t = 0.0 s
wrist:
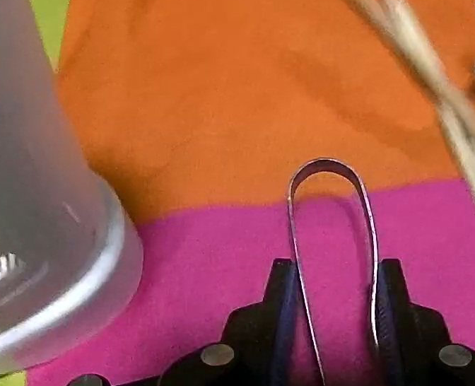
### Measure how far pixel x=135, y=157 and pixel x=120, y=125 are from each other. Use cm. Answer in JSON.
{"answer_cm": 1.8}

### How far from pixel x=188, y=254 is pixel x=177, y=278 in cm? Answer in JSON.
{"answer_cm": 0.9}

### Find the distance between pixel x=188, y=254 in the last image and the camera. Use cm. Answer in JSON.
{"answer_cm": 14.3}

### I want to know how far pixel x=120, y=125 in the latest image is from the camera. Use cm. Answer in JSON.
{"answer_cm": 17.1}

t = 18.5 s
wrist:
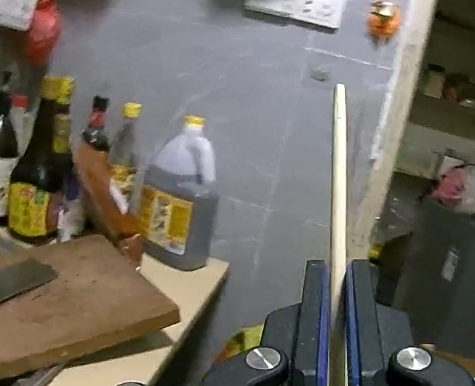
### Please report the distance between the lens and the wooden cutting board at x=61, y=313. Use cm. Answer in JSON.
{"answer_cm": 45.5}

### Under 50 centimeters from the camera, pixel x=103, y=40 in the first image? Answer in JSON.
{"answer": true}

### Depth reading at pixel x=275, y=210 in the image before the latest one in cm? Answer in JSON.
{"answer_cm": 15.0}

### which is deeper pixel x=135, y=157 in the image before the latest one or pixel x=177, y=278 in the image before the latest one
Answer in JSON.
{"answer": "pixel x=135, y=157 in the image before the latest one"}

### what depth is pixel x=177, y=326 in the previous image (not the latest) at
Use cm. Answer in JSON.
{"answer_cm": 13.1}

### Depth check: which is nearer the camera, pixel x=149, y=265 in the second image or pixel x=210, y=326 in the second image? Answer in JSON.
{"answer": "pixel x=149, y=265 in the second image"}

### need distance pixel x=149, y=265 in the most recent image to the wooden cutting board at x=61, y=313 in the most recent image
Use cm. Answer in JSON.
{"answer_cm": 27.5}

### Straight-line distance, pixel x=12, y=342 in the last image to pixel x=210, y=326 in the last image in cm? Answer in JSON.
{"answer_cm": 50.8}

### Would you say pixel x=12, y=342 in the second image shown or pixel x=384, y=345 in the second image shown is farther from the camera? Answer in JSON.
{"answer": "pixel x=12, y=342 in the second image shown"}

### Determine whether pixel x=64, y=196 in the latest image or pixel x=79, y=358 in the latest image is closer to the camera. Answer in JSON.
{"answer": "pixel x=79, y=358 in the latest image"}

